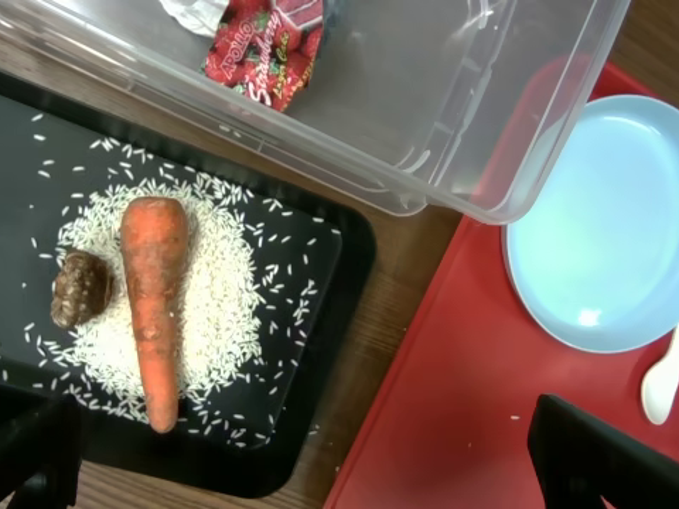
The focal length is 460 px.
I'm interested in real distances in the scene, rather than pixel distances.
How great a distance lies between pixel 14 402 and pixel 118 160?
15.8 centimetres

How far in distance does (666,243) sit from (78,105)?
42.4 cm

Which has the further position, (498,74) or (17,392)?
(498,74)

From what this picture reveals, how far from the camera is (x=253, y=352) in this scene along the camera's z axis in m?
0.30

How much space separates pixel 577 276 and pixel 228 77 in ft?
0.94

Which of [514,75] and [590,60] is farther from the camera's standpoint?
[514,75]

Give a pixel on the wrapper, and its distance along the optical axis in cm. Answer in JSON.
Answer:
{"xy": [260, 51], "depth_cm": 25.9}

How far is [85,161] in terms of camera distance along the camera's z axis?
262 millimetres

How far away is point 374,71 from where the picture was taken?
300mm

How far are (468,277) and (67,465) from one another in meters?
0.29

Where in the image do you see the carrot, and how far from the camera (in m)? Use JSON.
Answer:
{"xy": [152, 306], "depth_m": 0.253}

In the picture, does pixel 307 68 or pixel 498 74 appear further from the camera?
pixel 498 74

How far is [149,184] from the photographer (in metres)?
0.27

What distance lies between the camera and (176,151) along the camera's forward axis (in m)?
0.27

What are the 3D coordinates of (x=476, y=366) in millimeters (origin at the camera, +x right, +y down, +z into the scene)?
(100, 83, 345)

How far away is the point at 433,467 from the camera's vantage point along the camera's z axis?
34.5 cm

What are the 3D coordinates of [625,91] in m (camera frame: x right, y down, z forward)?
(0.205, -0.117, 0.341)

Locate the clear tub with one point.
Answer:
(466, 127)

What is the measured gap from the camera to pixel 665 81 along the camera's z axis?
1.187ft

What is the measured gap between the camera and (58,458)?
0.08 meters
